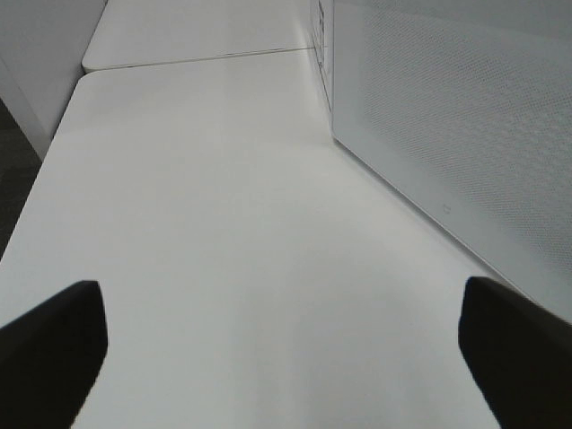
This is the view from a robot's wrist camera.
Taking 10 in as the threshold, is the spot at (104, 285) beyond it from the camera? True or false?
true
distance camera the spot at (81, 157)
55.3 cm
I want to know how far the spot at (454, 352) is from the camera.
36.2 cm
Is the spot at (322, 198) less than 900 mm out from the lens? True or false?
true
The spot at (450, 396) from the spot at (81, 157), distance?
48.0 cm
